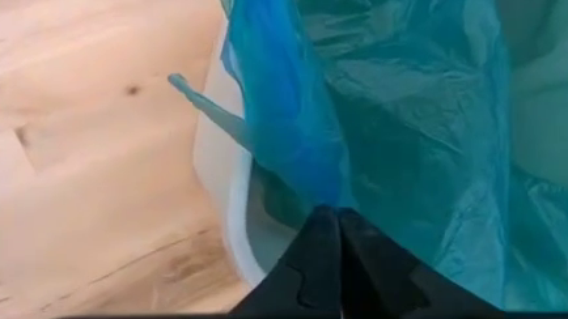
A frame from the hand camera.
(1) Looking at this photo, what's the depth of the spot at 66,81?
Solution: approximately 14.2 in
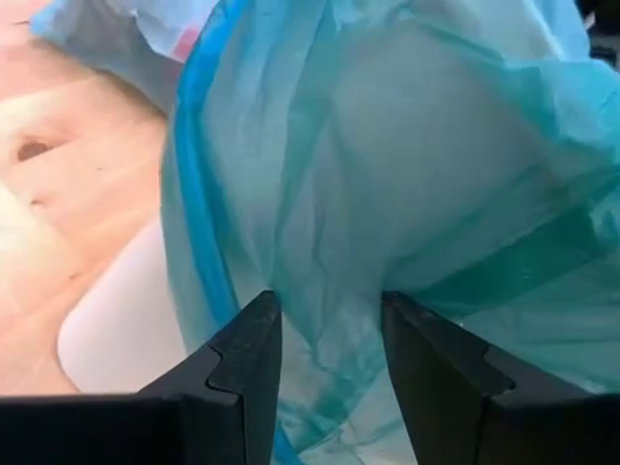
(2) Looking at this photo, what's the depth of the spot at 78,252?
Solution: approximately 11.3 in
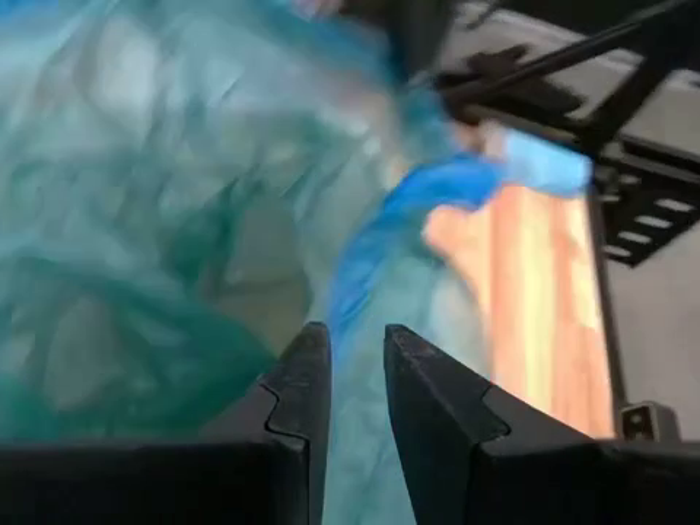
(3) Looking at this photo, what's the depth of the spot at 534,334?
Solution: approximately 21.9 in
